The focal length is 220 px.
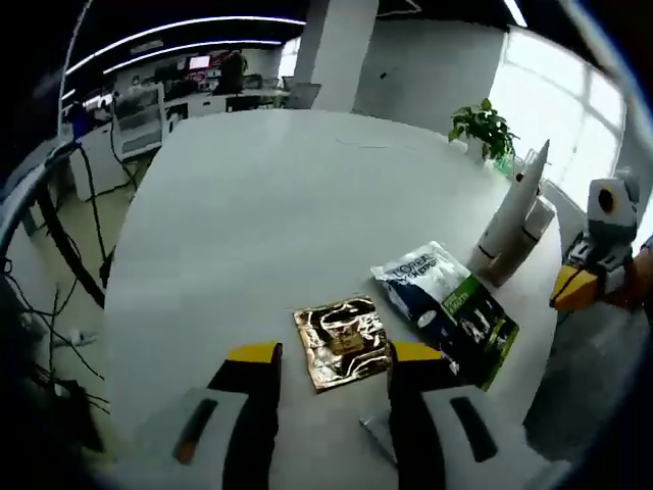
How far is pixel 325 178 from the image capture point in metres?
0.330

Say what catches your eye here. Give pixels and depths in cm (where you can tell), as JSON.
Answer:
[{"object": "leafy green potted plant", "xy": [484, 128], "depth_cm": 75.9}, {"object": "crinkled gold foil sachet", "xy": [341, 340], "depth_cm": 14.2}, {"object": "pale round table", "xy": [256, 204], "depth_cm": 24.9}, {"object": "blue-and-white sachet", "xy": [420, 281], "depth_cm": 19.1}, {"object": "tall white tube marked REVITALIFT", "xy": [517, 209]}]

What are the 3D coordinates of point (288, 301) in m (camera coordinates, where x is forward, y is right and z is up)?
(0.161, -0.033, -0.044)

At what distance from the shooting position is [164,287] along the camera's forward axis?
0.474 ft

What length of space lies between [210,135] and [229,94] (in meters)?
1.869

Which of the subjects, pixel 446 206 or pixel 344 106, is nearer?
pixel 446 206

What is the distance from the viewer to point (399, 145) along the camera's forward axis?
630 millimetres

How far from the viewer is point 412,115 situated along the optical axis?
98.80 inches

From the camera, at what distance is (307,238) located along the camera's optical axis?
8.60 inches

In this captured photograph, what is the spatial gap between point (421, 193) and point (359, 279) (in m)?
0.253

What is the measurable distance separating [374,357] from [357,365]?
0.014 meters

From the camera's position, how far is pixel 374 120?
99.0 centimetres

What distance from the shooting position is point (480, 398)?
49 mm

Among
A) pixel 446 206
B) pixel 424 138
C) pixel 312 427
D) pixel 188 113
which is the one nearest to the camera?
pixel 312 427

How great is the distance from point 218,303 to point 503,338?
268mm

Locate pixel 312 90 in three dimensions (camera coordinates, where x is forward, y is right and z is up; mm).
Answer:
(1693, -169, 1505)

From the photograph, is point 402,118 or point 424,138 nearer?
point 424,138

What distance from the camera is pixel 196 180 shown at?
0.278 metres
